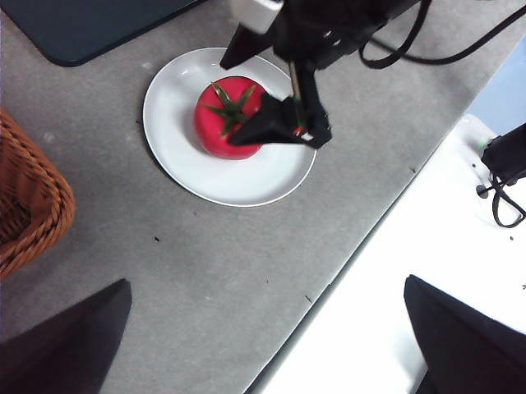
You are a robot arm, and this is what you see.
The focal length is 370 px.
the basket at [25, 198] distance from fingertips: 26.9 cm.
required lateral move for the tomato at [223, 123]: Left.
finger-to-plate at [271, 176] gap: 28.7 cm.
the tomato at [223, 123] vert. offset from the gripper axis, wrist cam: Up: 1.4 cm.
the tomato at [223, 123] forward separation from the fingertips along the tool axis: 24.6 cm.
